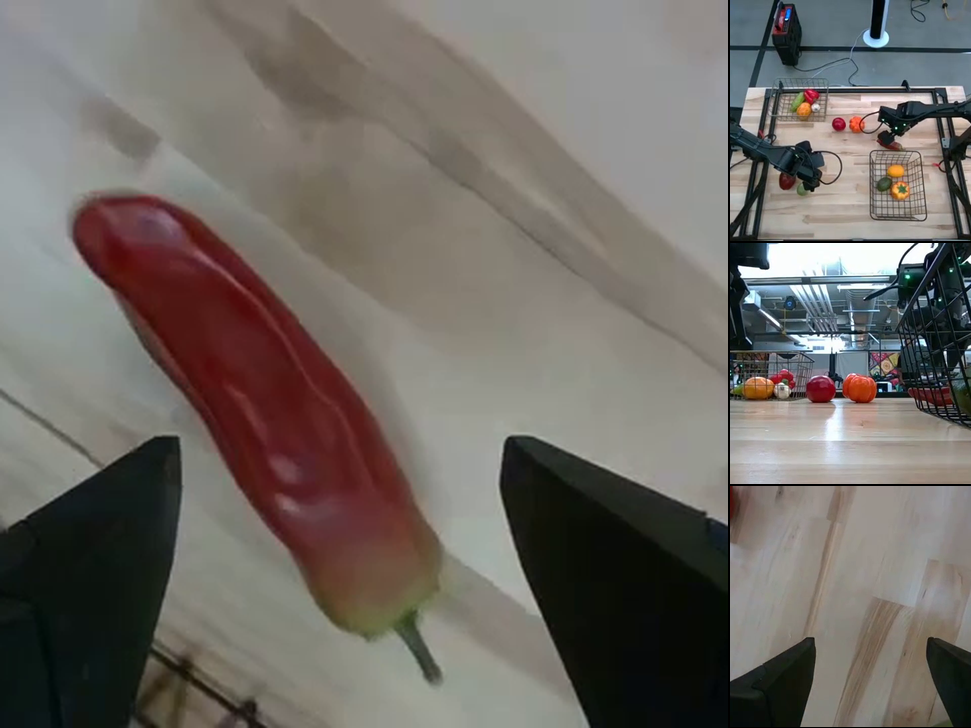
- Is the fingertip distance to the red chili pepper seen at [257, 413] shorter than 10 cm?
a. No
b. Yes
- b. Yes
